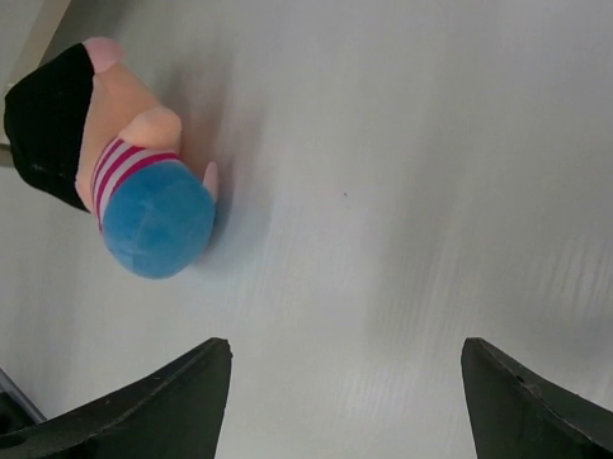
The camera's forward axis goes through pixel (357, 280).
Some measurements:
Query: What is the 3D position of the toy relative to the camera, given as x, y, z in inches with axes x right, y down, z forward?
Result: (-6.7, -3.6, 12.5)
